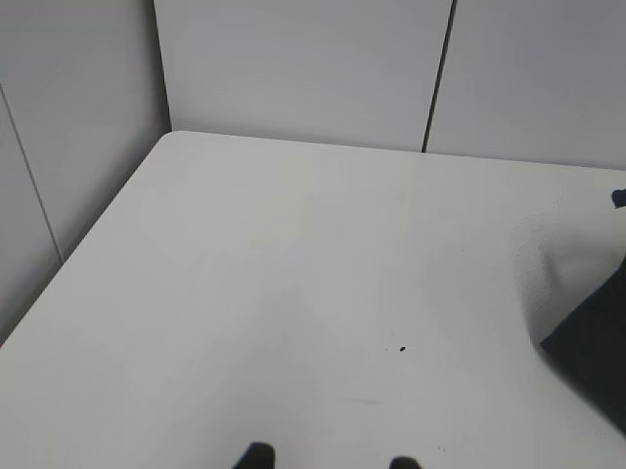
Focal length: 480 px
the side wall at 67,147 depth (from camera): 52 centimetres
depth at the point at 179,264: 49 centimetres
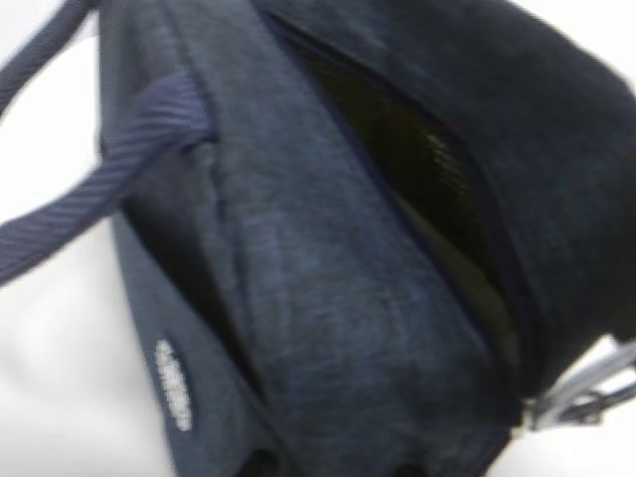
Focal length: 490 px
the point at 11,28 depth (from camera): 32 centimetres
